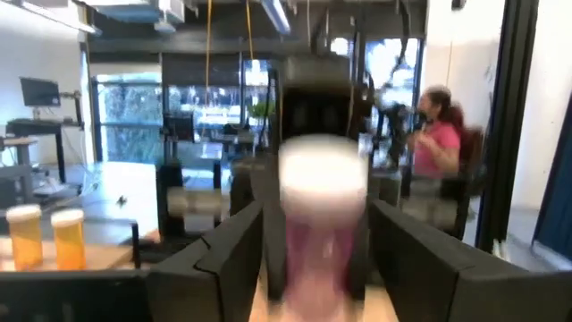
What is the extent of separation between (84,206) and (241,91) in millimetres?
2405

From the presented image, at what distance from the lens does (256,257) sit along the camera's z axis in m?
0.089

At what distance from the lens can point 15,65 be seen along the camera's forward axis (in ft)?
10.365

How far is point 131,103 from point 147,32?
1027 millimetres

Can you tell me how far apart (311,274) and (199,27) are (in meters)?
4.591

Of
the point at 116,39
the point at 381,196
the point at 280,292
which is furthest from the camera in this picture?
the point at 116,39

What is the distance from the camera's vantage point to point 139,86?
4.202m

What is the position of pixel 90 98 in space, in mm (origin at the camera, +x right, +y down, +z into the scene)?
(-2904, -951, 4202)

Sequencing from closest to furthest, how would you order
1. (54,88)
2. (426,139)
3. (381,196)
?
(381,196) → (426,139) → (54,88)

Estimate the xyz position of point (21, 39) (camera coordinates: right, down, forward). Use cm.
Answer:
(-300.5, -139.4, 323.3)

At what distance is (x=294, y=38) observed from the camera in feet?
13.381

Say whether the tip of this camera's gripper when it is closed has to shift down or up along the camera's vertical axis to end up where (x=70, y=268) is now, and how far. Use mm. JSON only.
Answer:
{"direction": "down", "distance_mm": 89}

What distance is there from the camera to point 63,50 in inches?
146.79

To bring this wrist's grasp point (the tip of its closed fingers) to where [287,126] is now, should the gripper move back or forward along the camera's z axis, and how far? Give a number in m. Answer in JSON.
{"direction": "forward", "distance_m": 0.069}

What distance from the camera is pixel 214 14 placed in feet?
13.158

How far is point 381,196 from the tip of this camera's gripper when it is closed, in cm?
5.5

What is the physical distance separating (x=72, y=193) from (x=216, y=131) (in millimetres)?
1884

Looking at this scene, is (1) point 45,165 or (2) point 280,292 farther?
(1) point 45,165

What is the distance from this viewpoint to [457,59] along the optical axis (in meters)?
3.640

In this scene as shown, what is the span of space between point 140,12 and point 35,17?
3.738 ft

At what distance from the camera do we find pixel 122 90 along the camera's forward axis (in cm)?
421.3

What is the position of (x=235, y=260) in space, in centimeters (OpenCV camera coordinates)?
(-1.3, 2.3, 6.9)

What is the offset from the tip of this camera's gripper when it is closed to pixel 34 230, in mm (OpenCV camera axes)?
(-281, 52, 195)

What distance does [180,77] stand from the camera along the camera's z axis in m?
4.166

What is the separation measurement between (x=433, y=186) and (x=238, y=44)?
434.5 centimetres

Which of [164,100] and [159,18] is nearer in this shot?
[159,18]

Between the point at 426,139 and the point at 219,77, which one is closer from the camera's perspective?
the point at 426,139
